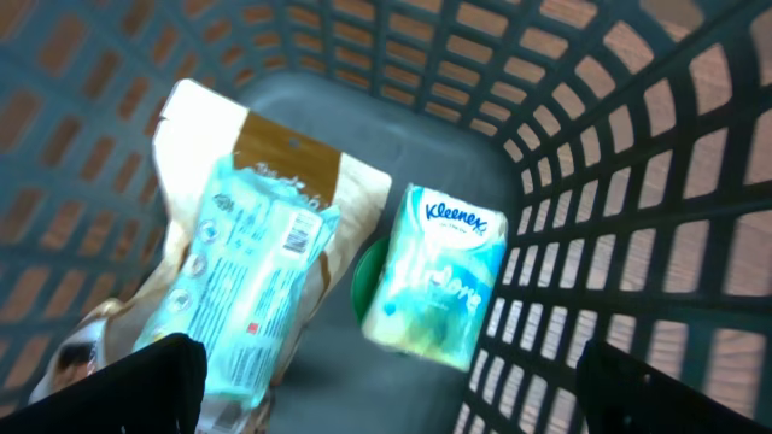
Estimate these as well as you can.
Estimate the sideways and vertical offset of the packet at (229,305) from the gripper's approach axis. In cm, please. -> 8.4 cm to the left, 6.2 cm down
